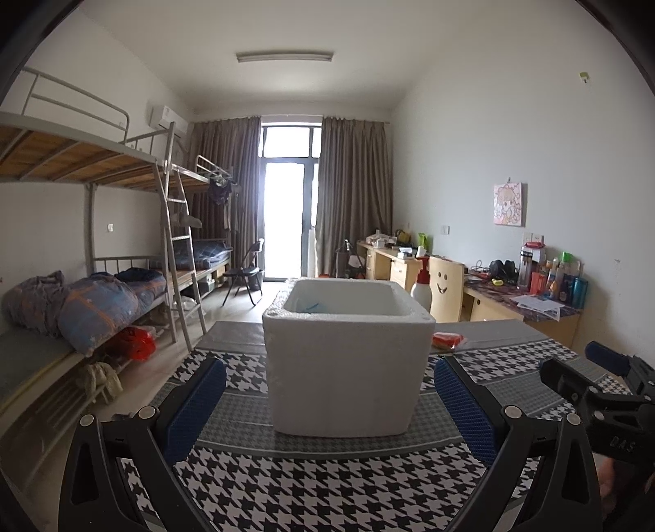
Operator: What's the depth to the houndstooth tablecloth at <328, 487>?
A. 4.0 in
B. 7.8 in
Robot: B.
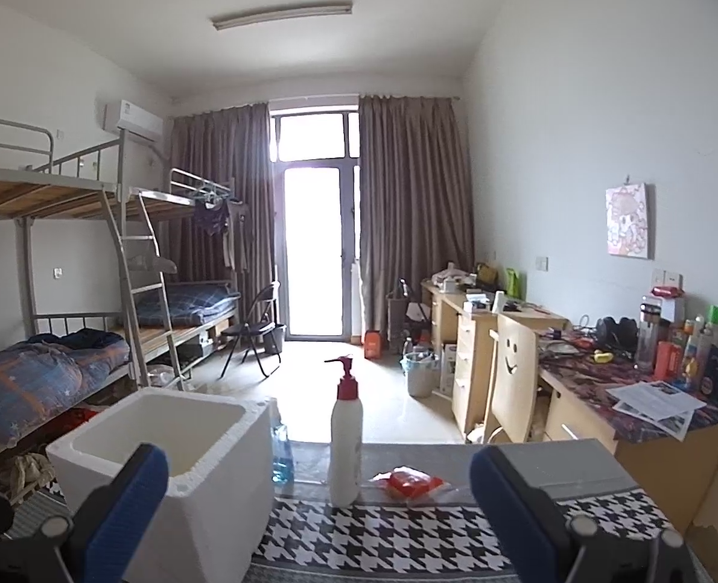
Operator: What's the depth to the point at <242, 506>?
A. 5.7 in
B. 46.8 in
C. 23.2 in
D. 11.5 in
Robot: D.
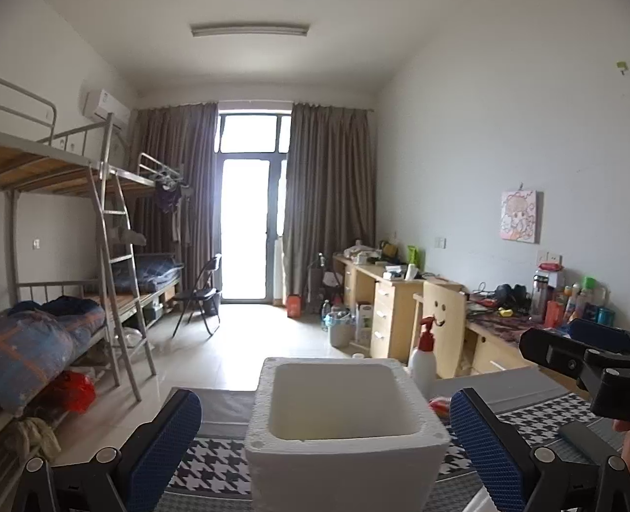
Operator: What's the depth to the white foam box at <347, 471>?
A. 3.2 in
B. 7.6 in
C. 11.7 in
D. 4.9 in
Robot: B.
